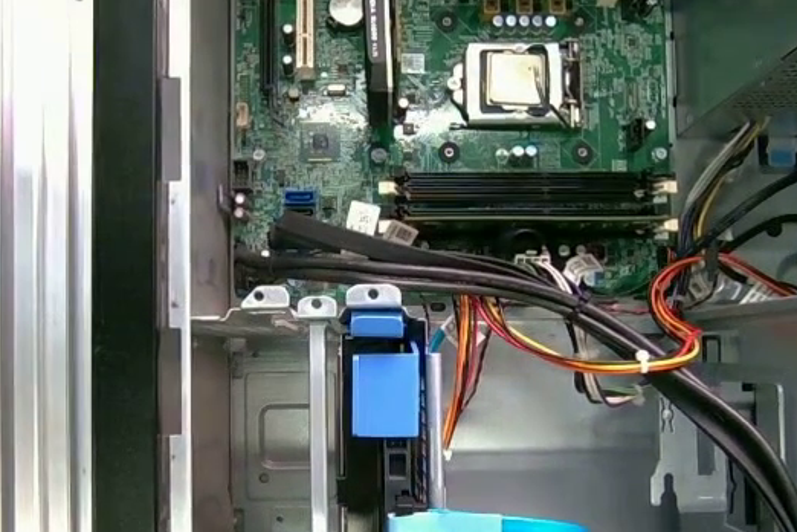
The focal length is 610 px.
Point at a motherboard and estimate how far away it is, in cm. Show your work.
Pixel: (477, 110)
Edges: (232, 131), (671, 131)
Span in pixels = 671 - 232 = 439 px
Actual span ≈ 24.5 cm
Distance from the camera = focal length * actual span / span in pixels = 610 * 24.5 / 439 = 34.0 cm
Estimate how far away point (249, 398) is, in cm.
34.0
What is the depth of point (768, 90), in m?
0.288
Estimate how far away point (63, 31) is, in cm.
35.2
